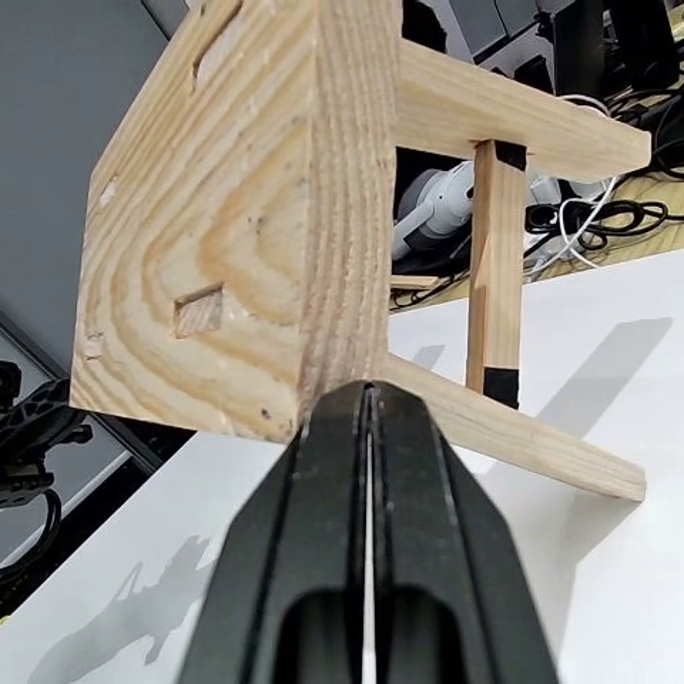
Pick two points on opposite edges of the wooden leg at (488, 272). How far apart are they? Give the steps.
Physical size ≈ 2.1 cm
Opposite edges: (470, 272), (520, 274)
Size in pixels = √((520 - 470)² + (274 - 272)²) = 50 px
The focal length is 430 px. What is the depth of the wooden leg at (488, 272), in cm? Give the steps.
Depth = focal length · physical size / size in pixels = 430 · 2.1 / 50 = 18.1 cm
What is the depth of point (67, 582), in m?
0.541
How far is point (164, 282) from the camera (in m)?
0.155
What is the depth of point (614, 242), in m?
0.479
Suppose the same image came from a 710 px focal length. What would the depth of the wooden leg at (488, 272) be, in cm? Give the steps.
Depth = focal length · physical size / size in pixels = 710 · 2.1 / 50 = 29.8 cm
